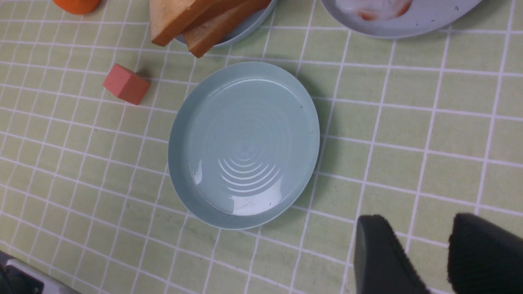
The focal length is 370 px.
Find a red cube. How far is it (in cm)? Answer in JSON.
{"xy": [124, 84], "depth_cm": 46.9}
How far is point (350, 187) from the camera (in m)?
0.363
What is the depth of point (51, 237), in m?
0.517
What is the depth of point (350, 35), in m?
0.395
